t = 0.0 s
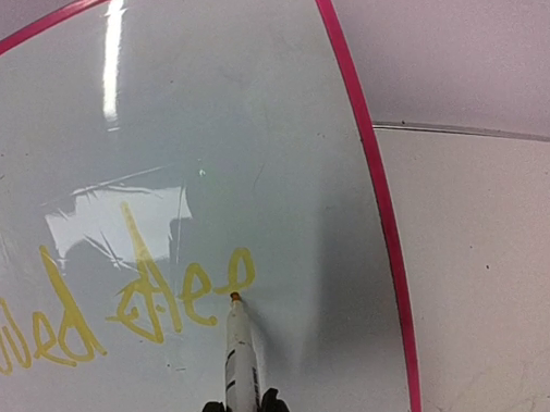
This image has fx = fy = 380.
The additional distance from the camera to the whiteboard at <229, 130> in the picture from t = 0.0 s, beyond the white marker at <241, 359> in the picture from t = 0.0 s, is 25 mm.
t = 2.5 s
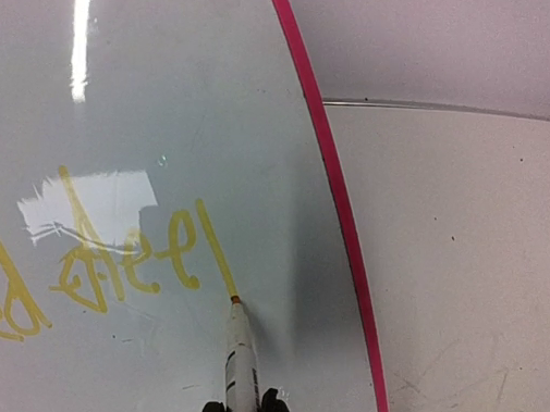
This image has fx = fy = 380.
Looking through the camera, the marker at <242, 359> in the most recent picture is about 109 mm away.
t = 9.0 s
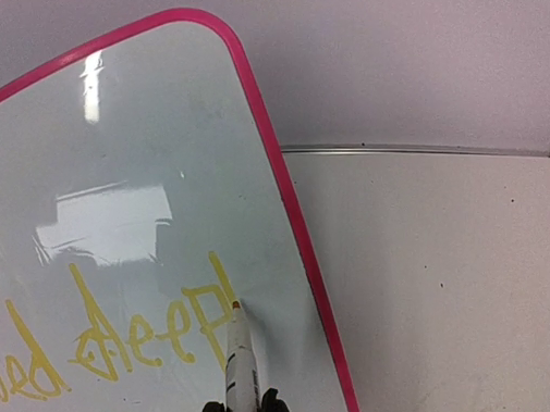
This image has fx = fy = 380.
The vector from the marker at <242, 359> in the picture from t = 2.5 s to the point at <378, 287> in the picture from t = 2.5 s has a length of 192 mm.
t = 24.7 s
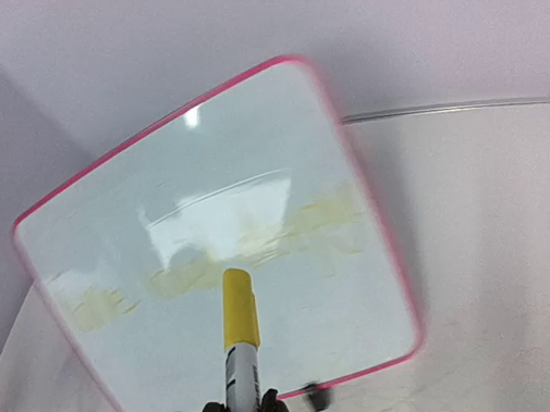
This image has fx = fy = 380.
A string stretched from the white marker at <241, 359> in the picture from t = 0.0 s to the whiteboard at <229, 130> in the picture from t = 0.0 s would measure 79 mm.
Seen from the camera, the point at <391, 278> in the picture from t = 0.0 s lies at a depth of 151 mm.
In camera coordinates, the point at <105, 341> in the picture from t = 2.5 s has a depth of 140 mm.
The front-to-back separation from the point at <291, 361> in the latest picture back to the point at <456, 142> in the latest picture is 128 mm.
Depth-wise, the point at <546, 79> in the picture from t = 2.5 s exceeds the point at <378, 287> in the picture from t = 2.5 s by 92 mm.
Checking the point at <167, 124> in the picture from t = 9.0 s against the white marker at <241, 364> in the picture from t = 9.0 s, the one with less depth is the white marker at <241, 364> in the picture from t = 9.0 s.
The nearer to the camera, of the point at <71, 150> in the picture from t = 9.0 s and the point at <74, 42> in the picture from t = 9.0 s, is the point at <71, 150> in the picture from t = 9.0 s.
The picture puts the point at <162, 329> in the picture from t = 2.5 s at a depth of 144 mm.
